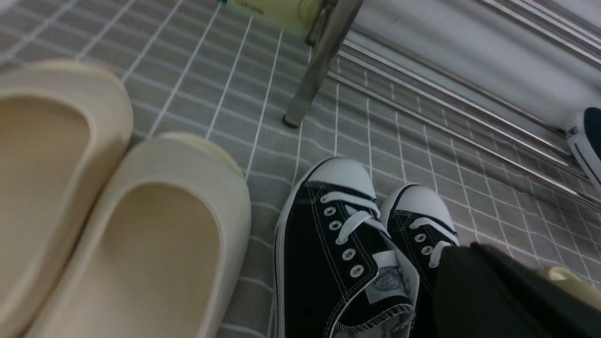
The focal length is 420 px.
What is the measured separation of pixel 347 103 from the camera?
551 millimetres

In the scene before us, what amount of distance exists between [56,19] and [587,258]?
0.70 metres

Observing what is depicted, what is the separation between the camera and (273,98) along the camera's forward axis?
48.8 cm

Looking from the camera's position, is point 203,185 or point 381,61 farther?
point 381,61

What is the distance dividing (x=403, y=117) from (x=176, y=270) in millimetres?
414

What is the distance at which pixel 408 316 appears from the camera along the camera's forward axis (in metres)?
0.27

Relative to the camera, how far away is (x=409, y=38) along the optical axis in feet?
2.17

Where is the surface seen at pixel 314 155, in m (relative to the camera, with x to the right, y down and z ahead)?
(0.013, -0.021, 0.454)

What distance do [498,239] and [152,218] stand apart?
40.7 centimetres

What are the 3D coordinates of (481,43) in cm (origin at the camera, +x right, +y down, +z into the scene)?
(27.2, -19.9, 65.1)

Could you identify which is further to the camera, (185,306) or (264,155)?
(264,155)

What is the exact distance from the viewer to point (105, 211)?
23.9cm

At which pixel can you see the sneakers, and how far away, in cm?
[328,263], 28.8 cm

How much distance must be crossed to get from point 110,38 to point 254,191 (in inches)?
8.70

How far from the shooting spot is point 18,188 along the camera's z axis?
0.907 ft

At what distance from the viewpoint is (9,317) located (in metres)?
0.21

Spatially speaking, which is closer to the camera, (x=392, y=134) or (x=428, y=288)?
(x=428, y=288)

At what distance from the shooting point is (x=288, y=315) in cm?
28.8
